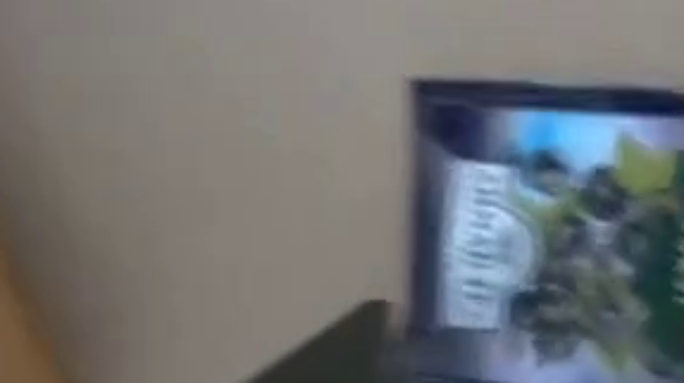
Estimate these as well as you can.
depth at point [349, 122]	16.9 cm
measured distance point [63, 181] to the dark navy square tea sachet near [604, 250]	12.8 cm
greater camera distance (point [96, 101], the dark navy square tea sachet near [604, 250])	point [96, 101]
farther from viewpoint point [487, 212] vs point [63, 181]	point [63, 181]
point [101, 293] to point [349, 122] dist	7.4 cm
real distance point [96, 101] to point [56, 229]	3.3 cm
